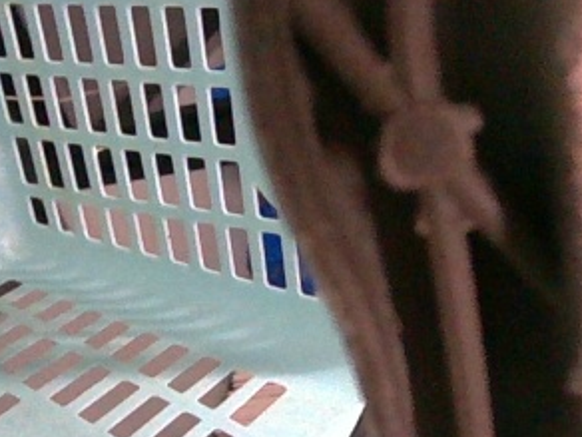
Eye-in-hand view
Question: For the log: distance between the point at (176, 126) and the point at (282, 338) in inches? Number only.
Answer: 3

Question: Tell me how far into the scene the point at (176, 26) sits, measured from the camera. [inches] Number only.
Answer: 12

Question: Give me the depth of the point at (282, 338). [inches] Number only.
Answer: 12

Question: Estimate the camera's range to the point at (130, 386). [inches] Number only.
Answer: 11

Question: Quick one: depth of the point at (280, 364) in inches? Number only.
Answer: 11

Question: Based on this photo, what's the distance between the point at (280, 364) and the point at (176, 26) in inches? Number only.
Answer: 5

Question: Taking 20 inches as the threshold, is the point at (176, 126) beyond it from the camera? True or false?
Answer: False

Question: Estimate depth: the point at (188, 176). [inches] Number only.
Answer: 12

